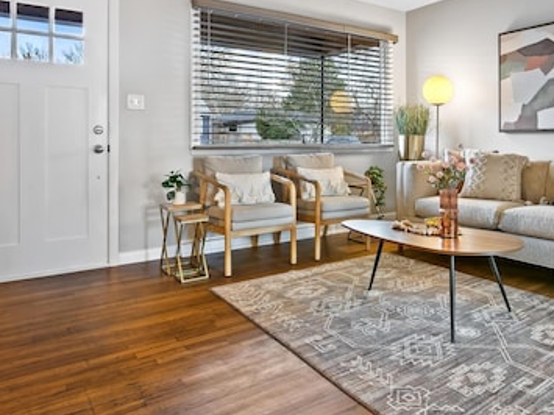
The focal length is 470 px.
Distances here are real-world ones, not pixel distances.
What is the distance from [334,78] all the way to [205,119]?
1.42m

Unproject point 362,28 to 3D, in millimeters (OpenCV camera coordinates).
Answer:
(901, -1880, 4687)

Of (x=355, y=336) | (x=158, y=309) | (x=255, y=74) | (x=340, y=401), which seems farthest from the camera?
(x=255, y=74)

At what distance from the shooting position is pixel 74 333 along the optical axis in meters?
2.62

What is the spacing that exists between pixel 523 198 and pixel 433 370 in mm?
2177

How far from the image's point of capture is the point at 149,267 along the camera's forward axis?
12.5 feet

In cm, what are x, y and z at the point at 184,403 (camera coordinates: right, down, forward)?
(-31, 70, 186)

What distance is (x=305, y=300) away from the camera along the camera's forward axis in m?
2.84

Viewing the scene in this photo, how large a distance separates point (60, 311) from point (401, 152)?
124 inches

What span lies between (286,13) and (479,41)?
187cm

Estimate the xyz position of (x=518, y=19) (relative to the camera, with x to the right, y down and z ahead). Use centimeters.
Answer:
(214, -167, 372)

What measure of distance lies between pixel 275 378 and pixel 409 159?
3.13m

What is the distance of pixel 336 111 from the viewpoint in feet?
15.5

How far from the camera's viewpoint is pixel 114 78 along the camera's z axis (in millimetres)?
3720

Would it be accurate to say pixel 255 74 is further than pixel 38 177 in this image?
Yes

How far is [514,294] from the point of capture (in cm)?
271

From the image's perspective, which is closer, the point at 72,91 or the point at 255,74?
the point at 72,91

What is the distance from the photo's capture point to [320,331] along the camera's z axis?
2381 millimetres

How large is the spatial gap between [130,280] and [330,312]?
156 centimetres

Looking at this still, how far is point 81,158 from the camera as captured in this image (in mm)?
3712

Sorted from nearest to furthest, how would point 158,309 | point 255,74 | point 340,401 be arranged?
point 340,401, point 158,309, point 255,74

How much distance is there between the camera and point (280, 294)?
2986 mm

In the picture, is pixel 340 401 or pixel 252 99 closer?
pixel 340 401
